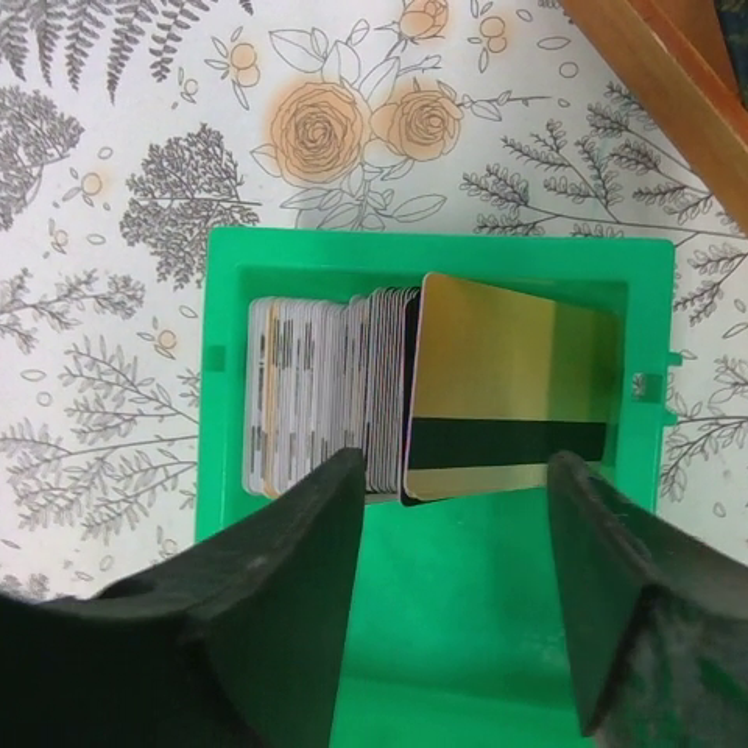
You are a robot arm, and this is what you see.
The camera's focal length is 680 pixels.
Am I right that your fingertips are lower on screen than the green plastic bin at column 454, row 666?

No.

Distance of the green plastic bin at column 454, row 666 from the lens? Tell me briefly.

24.7 cm, roughly.

